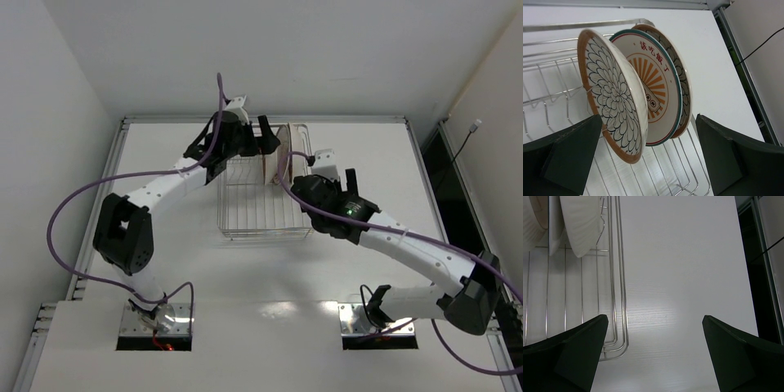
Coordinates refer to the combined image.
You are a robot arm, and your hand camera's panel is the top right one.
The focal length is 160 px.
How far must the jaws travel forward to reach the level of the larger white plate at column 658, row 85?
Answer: Approximately 9.6 centimetres.
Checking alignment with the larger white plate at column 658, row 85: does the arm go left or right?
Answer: It's right for the larger white plate at column 658, row 85.
